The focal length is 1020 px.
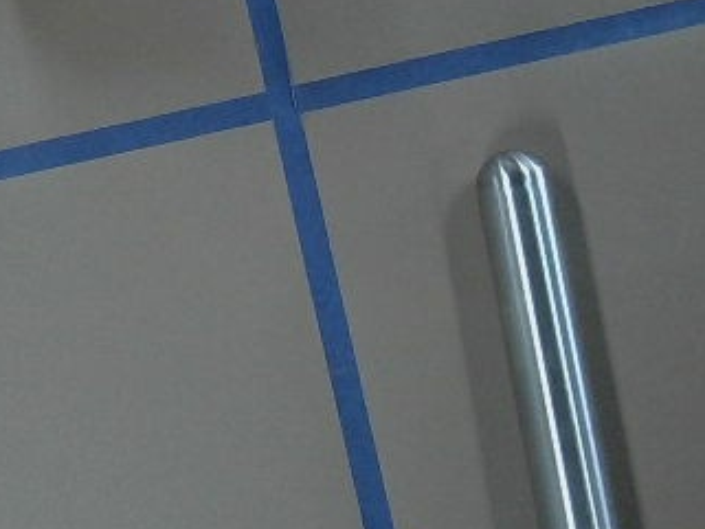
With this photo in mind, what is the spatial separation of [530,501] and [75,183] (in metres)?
0.188

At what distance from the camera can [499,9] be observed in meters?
0.348

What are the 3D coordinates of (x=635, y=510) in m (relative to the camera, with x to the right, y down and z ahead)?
(0.095, 0.083, 0.357)

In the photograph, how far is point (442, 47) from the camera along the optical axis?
1.141ft

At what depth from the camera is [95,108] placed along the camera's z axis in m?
0.341

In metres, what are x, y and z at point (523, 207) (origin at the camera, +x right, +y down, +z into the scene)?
(0.056, -0.019, 0.336)

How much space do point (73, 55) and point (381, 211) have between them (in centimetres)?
11.7

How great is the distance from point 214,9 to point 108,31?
0.120ft

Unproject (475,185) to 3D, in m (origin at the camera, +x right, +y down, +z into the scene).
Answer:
(0.042, -0.027, 0.349)

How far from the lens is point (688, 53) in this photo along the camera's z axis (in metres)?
0.353

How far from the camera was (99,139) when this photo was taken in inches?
13.43

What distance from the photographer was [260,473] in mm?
348

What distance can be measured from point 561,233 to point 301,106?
0.098 m

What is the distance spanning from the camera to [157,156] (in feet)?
1.124

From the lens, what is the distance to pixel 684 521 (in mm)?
358

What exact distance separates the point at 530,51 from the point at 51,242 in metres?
0.175

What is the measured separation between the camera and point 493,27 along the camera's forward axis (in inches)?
13.72

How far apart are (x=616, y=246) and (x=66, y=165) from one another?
18.9 cm
